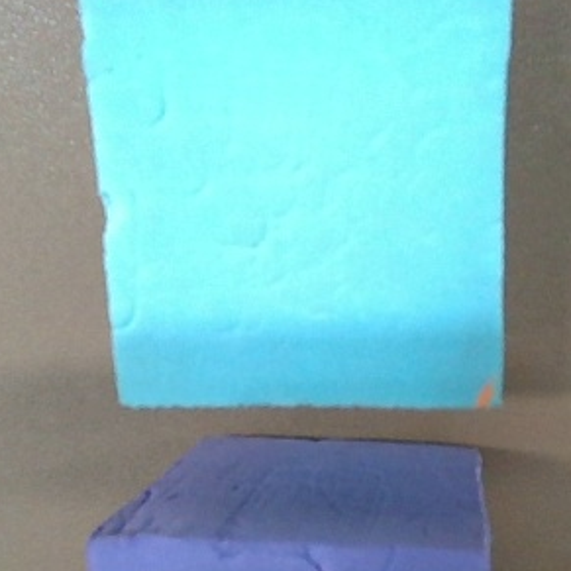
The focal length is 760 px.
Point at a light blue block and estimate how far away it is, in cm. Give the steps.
Pixel: (299, 110)
Edges: (104, 202), (503, 170)
Size in pixels = √((503 - 104)² + (202 - 170)²) = 400 px
Actual size ≈ 5.6 cm
Depth = focal length · actual size / size in pixels = 760 · 5.6 / 400 = 10.6 cm
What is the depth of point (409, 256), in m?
0.10
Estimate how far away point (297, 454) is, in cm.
15.7
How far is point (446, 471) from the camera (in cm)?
14.7
